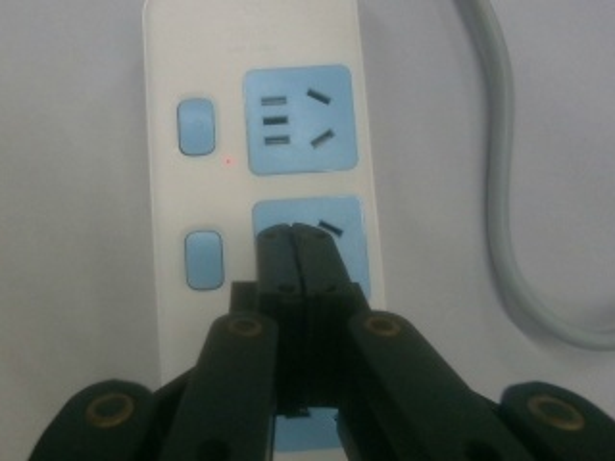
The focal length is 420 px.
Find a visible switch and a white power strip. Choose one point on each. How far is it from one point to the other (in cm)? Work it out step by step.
Visible switch: pixel (204, 241), depth ≈ 12.9 cm
White power strip: pixel (260, 158), depth ≈ 13.1 cm
Gap in the image plane ≈ 3.1 cm
Depth gap = 13.1 - 12.9 = 0.2 cm
Distance = sqrt(gap in the image plane^2 + depth gap^2) = sqrt(3.1^2 + 0.2^2) = 3.1 cm
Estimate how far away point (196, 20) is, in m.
0.135
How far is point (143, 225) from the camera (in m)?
0.158
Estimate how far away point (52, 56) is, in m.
0.163
